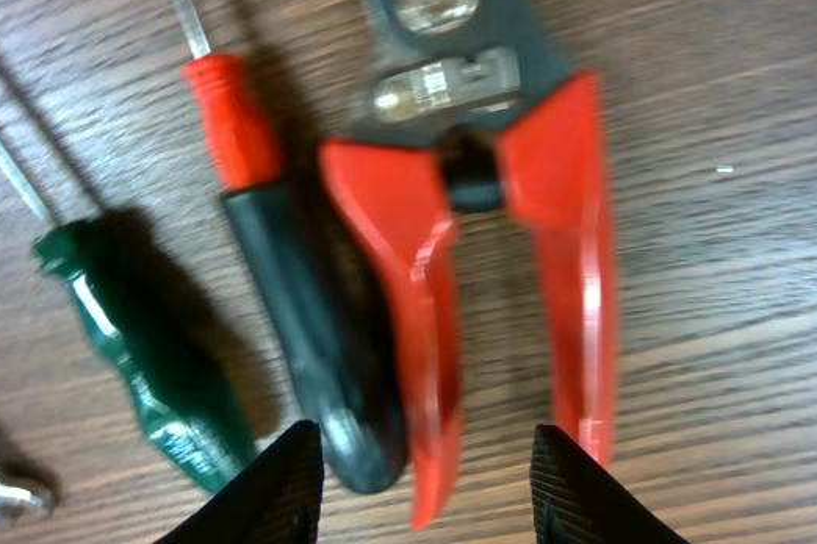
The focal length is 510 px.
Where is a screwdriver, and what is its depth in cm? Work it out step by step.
Location: (341, 372)
Opposite edges: (221, 53), (388, 487)
Size in pixels = sqrt((388 - 221)^2 + (487 - 53)^2) = 465 px
Real size: about 9.4 cm
Depth = focal length * real size / size in pixels = 510 * 9.4 / 465 = 10.3 cm
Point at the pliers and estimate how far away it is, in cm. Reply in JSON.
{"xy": [473, 74], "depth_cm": 8.9}
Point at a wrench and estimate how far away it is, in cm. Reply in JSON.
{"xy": [3, 499], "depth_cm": 14.5}
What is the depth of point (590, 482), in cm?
6.9
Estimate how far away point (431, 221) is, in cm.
8.8
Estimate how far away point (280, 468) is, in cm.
7.3
